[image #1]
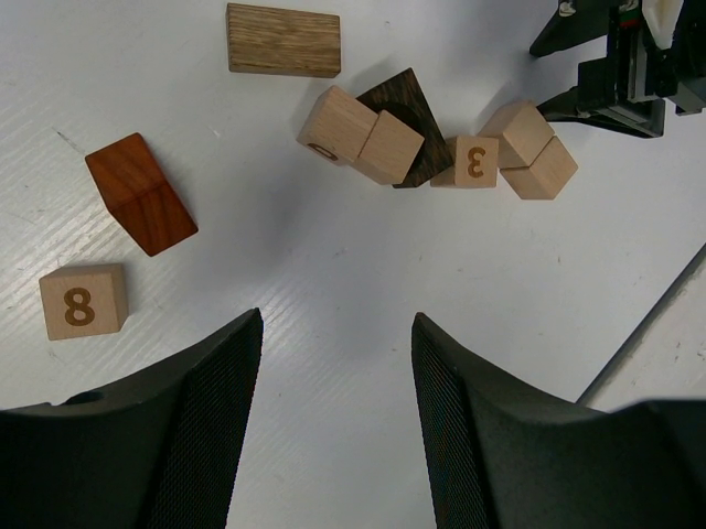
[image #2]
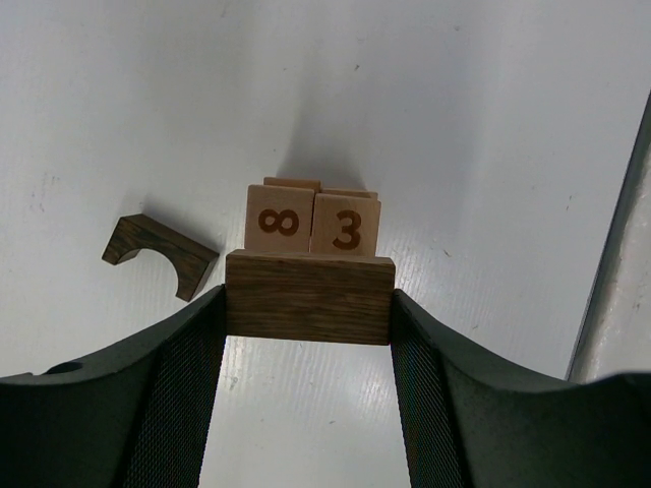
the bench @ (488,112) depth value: 26 centimetres
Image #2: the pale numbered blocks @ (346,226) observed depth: 18 centimetres
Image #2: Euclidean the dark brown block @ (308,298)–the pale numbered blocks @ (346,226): 5 centimetres
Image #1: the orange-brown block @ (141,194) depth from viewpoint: 20 centimetres
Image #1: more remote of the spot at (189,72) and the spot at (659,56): the spot at (189,72)
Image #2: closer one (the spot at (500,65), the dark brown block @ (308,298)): the dark brown block @ (308,298)
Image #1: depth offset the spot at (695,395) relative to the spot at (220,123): 17 centimetres
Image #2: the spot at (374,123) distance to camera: 26 centimetres
